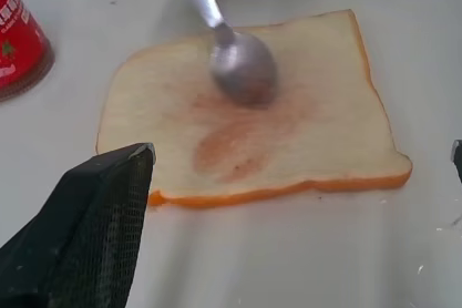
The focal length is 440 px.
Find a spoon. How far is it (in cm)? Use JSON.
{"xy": [242, 64], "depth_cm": 20.2}
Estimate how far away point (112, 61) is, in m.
0.26
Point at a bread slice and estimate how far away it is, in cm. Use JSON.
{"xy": [324, 137], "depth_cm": 19.0}
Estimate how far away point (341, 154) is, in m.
0.18
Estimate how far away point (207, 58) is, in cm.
23.0
